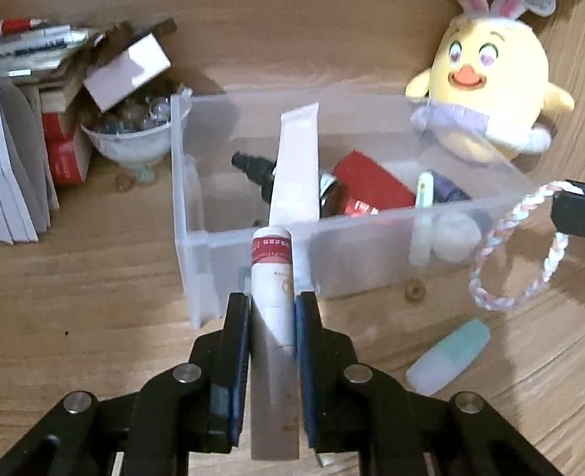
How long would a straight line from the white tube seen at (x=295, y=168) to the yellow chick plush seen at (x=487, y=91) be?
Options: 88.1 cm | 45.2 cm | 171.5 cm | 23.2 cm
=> 23.2 cm
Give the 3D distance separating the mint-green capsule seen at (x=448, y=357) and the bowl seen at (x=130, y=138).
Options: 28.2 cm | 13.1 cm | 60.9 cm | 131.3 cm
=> 28.2 cm
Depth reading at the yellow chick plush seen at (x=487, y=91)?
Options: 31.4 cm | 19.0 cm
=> 31.4 cm
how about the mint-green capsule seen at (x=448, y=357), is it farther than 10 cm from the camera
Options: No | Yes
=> Yes
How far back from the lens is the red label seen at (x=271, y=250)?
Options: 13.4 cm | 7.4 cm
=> 13.4 cm
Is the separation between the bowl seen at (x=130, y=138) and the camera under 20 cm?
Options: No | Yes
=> No
